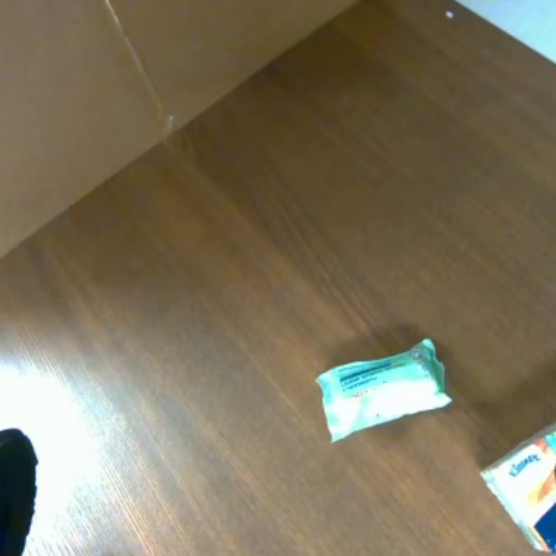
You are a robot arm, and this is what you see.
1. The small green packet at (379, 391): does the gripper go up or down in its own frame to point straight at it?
down
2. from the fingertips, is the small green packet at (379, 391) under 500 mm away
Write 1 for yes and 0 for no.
1
